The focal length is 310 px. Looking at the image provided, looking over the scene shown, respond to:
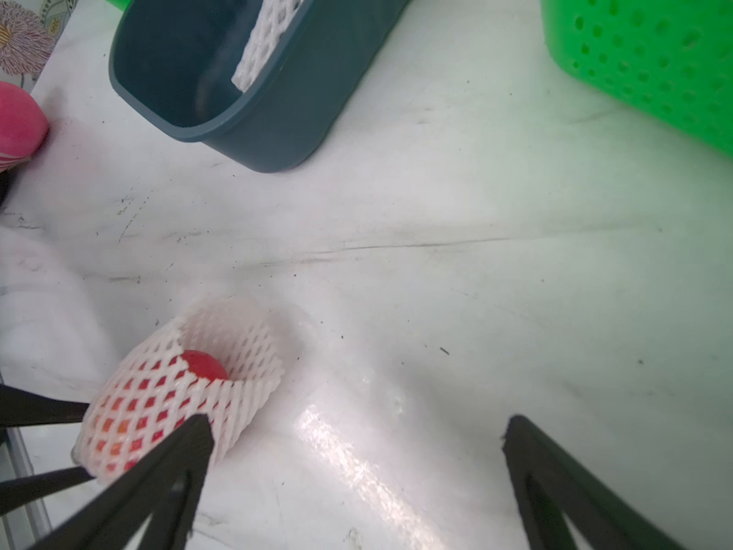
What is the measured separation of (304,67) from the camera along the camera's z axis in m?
0.150

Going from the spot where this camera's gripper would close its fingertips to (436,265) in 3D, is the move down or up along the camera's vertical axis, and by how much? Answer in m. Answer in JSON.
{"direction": "up", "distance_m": 0.052}

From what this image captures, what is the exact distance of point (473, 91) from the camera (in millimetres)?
163

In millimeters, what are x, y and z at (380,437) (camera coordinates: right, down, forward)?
(7, 73, 151)

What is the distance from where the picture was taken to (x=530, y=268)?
0.139 meters

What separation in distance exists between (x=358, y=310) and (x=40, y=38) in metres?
0.674

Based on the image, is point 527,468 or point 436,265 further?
point 436,265

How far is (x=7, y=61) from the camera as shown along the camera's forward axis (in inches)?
17.01

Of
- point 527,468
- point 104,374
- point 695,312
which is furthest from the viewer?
point 104,374

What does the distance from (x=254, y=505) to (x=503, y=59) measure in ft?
0.849

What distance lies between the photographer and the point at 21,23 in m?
0.425

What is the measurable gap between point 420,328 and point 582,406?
0.069 m

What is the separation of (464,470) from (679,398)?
0.268ft

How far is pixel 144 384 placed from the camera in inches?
5.59

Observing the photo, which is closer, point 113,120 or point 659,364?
point 659,364

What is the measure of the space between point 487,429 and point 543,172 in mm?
110

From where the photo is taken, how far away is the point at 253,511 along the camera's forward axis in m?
0.169

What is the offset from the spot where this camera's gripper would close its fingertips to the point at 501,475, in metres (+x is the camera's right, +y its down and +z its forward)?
(0.058, 0.029, 0.034)

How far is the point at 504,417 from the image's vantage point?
134mm

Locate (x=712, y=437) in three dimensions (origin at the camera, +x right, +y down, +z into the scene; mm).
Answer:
(118, 51, 111)

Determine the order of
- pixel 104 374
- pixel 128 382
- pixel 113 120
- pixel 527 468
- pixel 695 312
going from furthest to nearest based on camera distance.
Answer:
pixel 113 120, pixel 104 374, pixel 128 382, pixel 695 312, pixel 527 468

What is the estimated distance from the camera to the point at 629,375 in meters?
0.121

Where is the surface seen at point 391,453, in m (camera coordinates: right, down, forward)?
(0.011, 0.078, 0.148)

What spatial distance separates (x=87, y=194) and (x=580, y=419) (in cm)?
43.1

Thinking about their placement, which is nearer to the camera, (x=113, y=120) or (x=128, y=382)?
(x=128, y=382)

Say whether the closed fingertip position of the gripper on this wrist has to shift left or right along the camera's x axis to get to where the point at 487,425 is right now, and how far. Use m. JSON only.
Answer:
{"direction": "right", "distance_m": 0.054}

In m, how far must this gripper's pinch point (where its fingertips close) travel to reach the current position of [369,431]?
0.062
